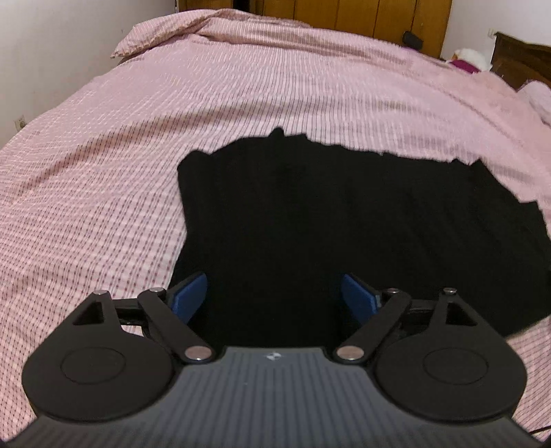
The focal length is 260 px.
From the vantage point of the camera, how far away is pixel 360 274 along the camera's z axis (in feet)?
0.570

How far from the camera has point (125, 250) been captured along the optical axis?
179mm

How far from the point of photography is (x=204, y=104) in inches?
12.39

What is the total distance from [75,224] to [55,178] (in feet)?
0.366

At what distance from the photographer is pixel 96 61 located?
1336 millimetres

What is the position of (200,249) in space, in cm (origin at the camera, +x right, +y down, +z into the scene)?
(-5.2, 2.3, 17.4)

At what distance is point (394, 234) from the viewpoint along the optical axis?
0.206m

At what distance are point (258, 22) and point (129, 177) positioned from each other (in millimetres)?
912

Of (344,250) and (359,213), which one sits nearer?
(344,250)

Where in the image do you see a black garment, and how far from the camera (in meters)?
(344, 224), 0.207 meters

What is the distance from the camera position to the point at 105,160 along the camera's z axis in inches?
10.28

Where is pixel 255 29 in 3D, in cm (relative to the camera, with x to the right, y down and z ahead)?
(-6.5, -62.4, 69.2)

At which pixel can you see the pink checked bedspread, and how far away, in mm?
(103, 172), 244 mm

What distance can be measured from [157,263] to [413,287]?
0.193m

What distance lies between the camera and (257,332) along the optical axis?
0.139m

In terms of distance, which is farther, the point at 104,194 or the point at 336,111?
the point at 336,111

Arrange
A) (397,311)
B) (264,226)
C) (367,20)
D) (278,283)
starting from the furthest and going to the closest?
(367,20) → (264,226) → (278,283) → (397,311)

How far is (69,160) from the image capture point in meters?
0.246

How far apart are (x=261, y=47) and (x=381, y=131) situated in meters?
0.548
